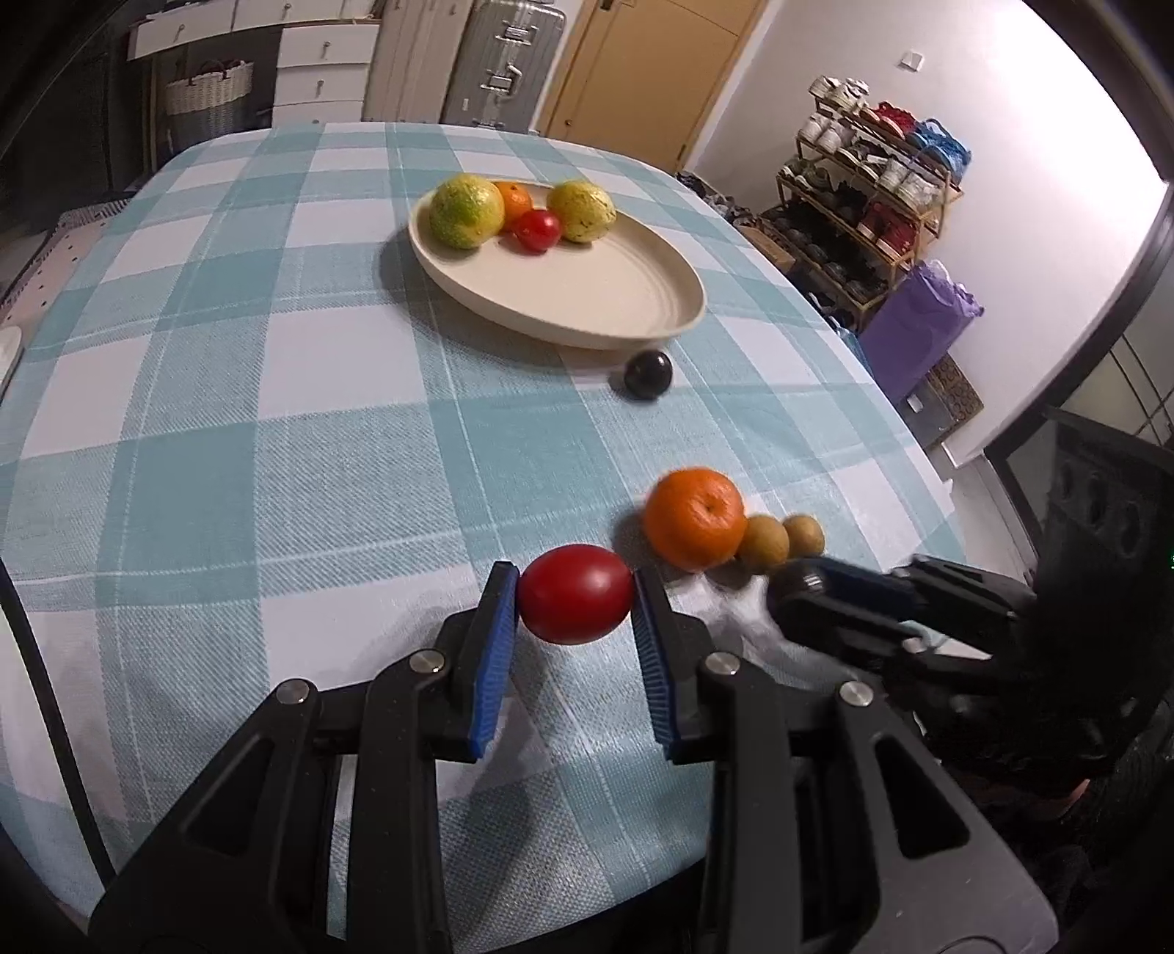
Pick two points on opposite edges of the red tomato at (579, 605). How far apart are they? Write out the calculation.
Physical size ≈ 2.6 cm
Edge pixels: (560, 546), (591, 640)
Size in pixels = √((591 - 560)² + (640 - 546)²) = 99 px
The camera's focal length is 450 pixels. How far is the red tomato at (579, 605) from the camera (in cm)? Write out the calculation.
Depth = focal length · physical size / size in pixels = 450 · 2.6 / 99 = 11.8 cm
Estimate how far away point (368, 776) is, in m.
0.048
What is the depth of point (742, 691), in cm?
7.1
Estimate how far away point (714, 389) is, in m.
0.261
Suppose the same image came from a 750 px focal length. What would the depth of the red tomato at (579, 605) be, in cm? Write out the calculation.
Depth = focal length · physical size / size in pixels = 750 · 2.6 / 99 = 19.7 cm
